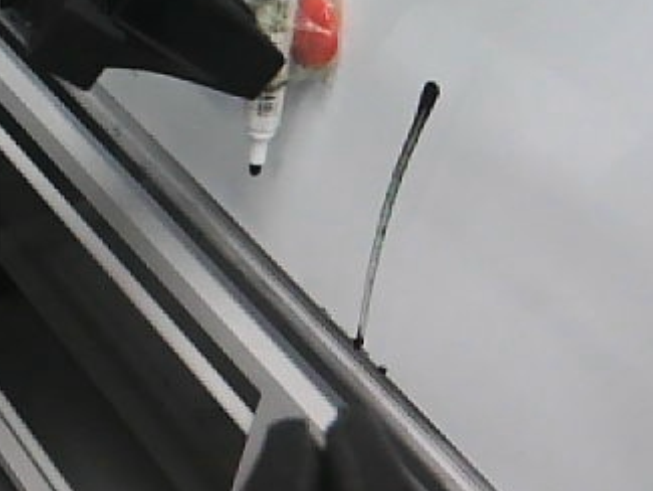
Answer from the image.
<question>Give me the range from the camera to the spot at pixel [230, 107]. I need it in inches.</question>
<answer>16.6</answer>
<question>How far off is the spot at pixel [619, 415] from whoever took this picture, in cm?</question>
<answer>32.0</answer>
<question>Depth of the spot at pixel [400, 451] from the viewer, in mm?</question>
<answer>416</answer>
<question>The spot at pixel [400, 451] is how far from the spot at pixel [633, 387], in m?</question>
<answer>0.130</answer>
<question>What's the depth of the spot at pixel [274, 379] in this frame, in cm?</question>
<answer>45.9</answer>
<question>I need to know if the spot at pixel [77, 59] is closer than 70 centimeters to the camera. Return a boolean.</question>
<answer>True</answer>
